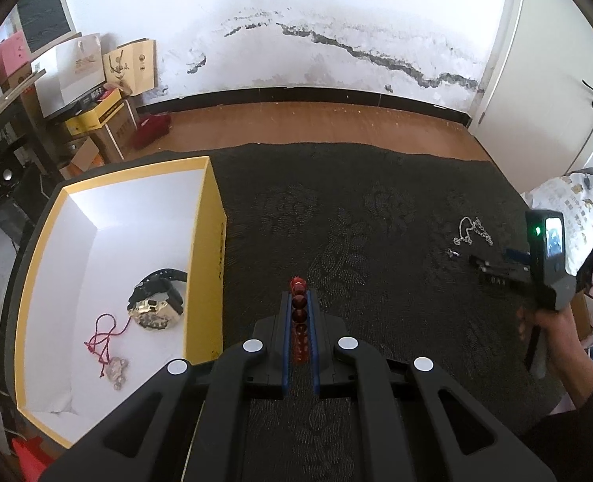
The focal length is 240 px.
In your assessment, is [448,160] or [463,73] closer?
[448,160]

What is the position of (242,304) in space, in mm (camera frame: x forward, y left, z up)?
(265, 61, -72)

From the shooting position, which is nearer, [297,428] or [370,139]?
[297,428]

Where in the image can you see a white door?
(563, 80)

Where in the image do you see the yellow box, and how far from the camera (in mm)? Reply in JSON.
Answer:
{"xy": [207, 257], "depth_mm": 215}

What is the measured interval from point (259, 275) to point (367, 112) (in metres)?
1.483

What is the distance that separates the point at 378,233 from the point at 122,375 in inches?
15.16

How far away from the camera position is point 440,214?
0.350 m

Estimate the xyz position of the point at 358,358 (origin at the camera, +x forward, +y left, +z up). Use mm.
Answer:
(71, -20, -39)

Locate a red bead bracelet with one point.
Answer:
(298,317)

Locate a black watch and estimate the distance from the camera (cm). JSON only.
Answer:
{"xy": [160, 293], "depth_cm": 24.8}

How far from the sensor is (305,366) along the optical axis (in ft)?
0.759

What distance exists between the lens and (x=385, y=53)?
108.6 centimetres

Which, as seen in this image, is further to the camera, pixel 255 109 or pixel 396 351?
pixel 255 109

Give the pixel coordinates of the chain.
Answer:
[474, 226]

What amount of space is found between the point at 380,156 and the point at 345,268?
24.8 cm

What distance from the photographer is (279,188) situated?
1.184 ft

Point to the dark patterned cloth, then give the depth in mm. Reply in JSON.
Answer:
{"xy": [373, 226], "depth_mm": 329}

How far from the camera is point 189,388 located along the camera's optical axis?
6.1 centimetres

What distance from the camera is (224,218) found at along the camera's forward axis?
0.996 ft

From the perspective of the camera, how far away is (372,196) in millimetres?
359

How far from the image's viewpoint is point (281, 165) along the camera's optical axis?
1.274 feet

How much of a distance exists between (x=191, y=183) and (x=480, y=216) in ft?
1.563
